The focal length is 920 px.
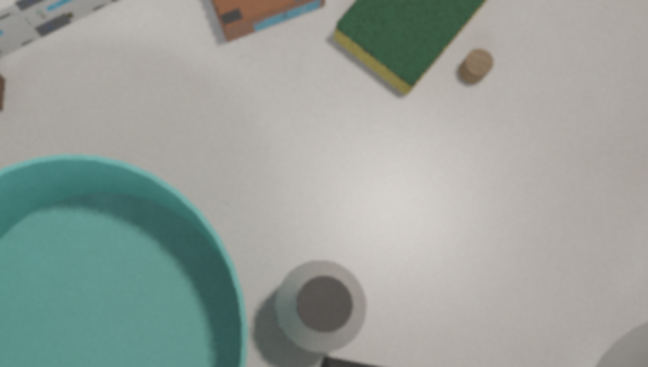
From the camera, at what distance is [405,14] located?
623 millimetres

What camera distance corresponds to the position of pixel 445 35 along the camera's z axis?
2.042 feet

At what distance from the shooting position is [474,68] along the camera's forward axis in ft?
2.062

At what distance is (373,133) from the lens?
641 mm

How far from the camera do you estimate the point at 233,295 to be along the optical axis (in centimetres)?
61.5

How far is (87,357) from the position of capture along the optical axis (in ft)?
1.978

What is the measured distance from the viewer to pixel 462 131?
64.5cm

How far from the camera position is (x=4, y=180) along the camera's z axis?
51.9cm
